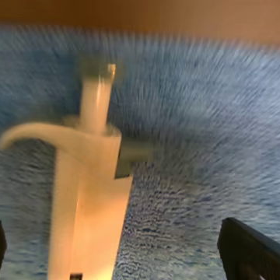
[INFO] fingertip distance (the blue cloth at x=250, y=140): 6.8 centimeters
